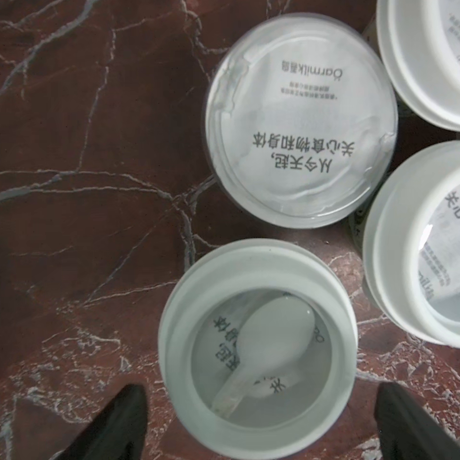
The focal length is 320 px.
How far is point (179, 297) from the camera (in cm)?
9.7
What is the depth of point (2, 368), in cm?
17.8
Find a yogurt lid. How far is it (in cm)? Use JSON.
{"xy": [301, 113], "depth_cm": 12.0}
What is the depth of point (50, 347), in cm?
17.9
